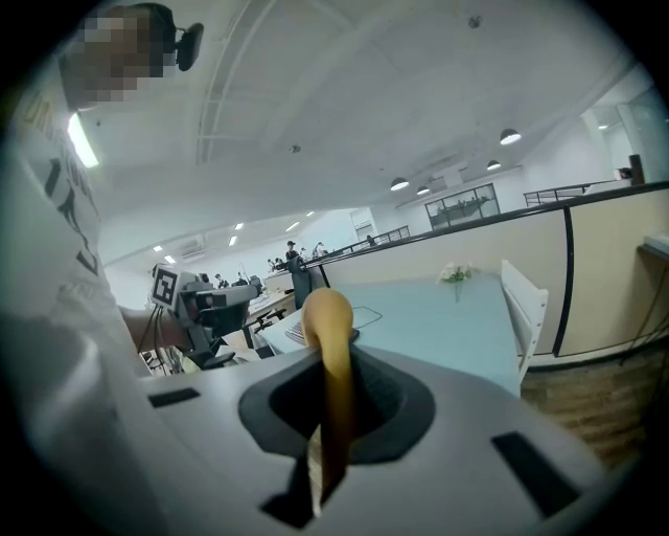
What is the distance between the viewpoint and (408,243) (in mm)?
945

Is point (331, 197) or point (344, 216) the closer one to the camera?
point (331, 197)

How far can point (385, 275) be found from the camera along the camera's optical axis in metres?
1.13

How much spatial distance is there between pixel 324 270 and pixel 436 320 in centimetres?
119.0

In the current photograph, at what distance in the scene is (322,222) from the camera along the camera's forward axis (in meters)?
6.43

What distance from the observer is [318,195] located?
3.73 metres

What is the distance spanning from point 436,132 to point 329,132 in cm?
307.7

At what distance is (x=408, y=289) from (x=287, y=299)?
4.788 ft

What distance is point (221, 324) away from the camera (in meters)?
0.24

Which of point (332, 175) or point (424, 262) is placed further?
point (332, 175)

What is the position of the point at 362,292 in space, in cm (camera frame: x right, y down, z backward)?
(14.7, 19.5, -107.8)

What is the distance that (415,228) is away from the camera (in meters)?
6.82

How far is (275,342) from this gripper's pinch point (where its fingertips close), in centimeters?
79.8

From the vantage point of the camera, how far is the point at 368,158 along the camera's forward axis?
12.635ft

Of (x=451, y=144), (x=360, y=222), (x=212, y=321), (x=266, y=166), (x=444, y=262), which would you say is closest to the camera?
(x=212, y=321)

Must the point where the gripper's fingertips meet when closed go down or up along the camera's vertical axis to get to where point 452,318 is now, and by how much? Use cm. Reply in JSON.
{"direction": "down", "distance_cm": 14.1}

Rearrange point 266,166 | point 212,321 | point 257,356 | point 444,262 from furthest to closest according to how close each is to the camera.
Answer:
1. point 266,166
2. point 257,356
3. point 444,262
4. point 212,321

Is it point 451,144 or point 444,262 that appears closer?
point 444,262

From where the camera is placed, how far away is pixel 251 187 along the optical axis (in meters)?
2.60

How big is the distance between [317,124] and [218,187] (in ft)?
7.11

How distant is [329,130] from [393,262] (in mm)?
3198

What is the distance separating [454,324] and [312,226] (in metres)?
6.48

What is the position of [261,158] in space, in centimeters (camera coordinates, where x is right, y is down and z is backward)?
(-164.2, -219.5, -267.2)

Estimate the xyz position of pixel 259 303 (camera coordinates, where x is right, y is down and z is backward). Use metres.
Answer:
(-1.101, 0.518, -1.943)

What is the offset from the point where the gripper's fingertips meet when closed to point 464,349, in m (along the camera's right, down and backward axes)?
(0.348, 0.180, -0.229)

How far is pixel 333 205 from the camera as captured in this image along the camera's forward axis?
412.3cm

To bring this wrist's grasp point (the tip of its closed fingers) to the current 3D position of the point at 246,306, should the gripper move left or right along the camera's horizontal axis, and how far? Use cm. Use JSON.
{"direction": "left", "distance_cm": 17.2}
